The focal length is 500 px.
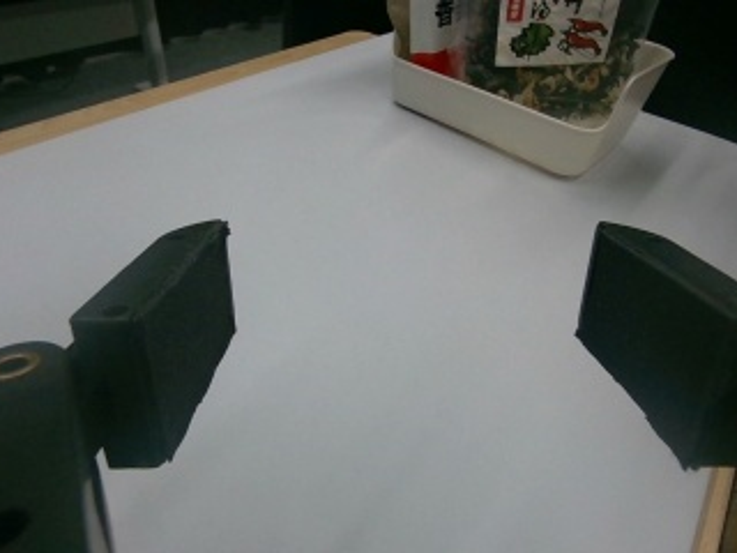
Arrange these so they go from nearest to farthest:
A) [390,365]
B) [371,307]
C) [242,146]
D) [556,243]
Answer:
[390,365]
[371,307]
[556,243]
[242,146]

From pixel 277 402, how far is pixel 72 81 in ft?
7.196

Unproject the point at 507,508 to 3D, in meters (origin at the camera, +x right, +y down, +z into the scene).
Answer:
(0.062, 0.103, 0.220)

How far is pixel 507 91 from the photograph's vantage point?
453mm

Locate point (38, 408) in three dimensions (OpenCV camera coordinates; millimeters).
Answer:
(-40, 16, 61)

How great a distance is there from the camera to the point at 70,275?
301 millimetres

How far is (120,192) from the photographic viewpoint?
368mm

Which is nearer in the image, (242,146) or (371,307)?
(371,307)

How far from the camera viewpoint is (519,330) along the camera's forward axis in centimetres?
30.1

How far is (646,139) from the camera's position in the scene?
1.730 feet

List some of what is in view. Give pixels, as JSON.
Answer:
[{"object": "tray", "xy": [535, 109]}]

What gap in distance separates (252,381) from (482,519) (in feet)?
0.418

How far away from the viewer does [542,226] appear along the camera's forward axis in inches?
15.14

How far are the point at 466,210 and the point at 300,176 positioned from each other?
0.136 meters

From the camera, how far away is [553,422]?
0.256 m

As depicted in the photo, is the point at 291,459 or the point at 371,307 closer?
the point at 291,459

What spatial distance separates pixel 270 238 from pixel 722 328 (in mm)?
299

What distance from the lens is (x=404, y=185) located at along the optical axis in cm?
41.2
